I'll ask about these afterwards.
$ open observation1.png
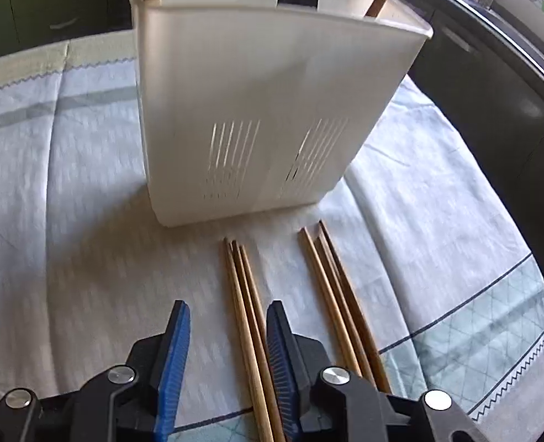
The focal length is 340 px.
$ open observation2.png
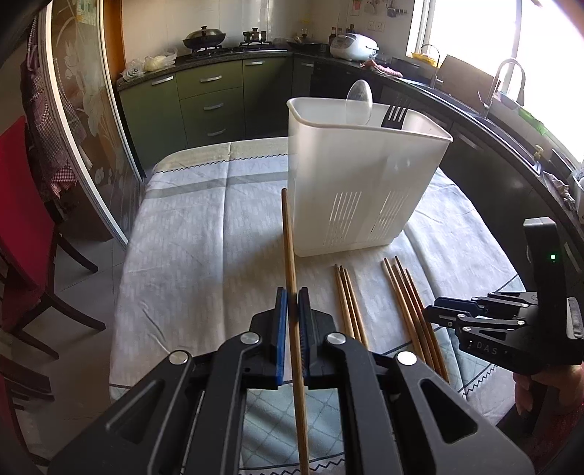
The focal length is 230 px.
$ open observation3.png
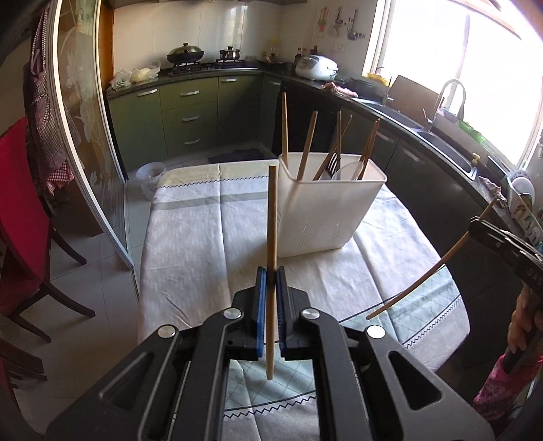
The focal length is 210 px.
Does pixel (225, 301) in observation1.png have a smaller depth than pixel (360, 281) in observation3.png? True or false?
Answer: True.
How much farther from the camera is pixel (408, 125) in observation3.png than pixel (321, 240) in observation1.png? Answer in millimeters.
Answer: 717mm.
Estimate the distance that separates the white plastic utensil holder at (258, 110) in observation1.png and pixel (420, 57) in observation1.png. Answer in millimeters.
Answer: 848mm.
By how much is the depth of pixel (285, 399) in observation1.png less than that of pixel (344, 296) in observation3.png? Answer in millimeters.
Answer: 218mm.
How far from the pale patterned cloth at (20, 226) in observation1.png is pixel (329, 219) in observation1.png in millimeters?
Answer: 232mm.
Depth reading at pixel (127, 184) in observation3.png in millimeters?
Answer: 1450mm.
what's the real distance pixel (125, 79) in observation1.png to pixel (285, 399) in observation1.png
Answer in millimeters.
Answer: 322mm.
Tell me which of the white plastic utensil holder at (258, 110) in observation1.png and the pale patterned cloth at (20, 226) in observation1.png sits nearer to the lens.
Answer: The white plastic utensil holder.
